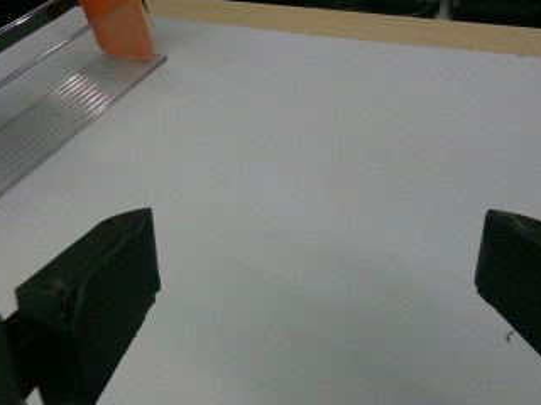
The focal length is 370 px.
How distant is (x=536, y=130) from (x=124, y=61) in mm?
411

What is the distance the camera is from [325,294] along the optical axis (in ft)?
0.702

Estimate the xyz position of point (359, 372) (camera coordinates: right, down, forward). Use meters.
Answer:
(0.045, 0.087, 0.185)

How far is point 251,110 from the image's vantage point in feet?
1.092

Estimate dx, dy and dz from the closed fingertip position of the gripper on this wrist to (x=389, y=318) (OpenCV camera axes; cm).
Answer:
(5.3, 5.7, 8.7)

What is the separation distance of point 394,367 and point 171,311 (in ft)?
0.430

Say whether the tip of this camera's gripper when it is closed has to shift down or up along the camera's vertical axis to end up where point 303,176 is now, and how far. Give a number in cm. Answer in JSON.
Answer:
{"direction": "up", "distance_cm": 2.6}

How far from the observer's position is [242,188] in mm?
277

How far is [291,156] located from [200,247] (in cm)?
10.0

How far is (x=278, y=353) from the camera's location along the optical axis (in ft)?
0.652

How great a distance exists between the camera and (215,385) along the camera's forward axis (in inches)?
7.67

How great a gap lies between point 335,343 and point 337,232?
71 mm

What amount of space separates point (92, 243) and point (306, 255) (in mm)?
170

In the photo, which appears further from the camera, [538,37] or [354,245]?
[538,37]

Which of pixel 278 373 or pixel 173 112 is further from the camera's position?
pixel 173 112

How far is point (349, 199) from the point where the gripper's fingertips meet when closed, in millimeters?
147

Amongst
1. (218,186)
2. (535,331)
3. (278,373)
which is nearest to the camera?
(535,331)

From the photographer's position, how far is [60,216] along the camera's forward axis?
293 millimetres

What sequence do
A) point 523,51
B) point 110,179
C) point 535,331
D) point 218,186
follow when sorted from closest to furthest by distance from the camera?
point 535,331, point 218,186, point 110,179, point 523,51

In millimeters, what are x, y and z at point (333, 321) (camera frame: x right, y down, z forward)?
(35, 66, 204)

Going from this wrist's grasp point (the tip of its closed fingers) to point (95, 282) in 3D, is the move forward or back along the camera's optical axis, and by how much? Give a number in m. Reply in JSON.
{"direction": "back", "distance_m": 0.047}

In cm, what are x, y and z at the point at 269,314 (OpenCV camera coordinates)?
(0.0, 6.5, 21.3)

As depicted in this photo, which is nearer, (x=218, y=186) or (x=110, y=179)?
(x=218, y=186)

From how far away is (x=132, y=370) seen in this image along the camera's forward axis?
0.681 ft

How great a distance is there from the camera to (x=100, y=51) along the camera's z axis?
0.451m

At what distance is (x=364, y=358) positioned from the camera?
0.620 ft

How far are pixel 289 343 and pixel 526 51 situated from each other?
0.361 meters
